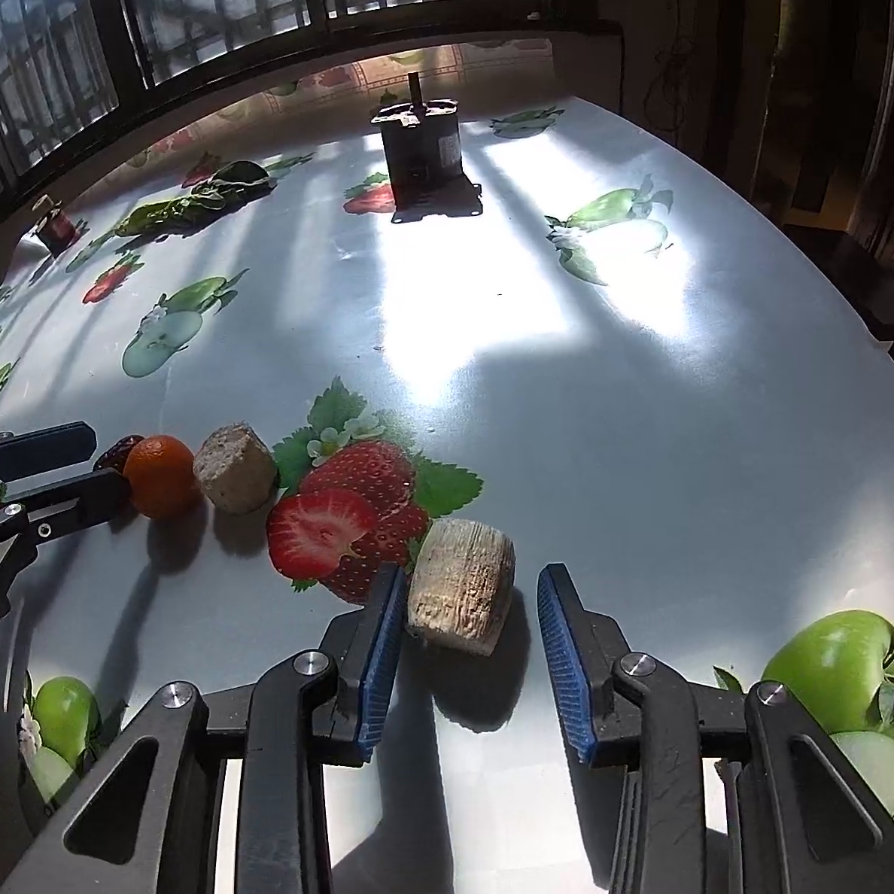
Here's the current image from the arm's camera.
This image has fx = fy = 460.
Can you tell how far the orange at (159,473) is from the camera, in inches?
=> 5 inches.
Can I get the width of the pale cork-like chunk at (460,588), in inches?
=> 1 inch.
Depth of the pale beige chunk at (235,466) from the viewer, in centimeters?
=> 14 centimeters.
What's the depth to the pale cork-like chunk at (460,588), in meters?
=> 0.10 meters.
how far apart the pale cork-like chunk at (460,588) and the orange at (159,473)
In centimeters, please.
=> 12 centimeters.
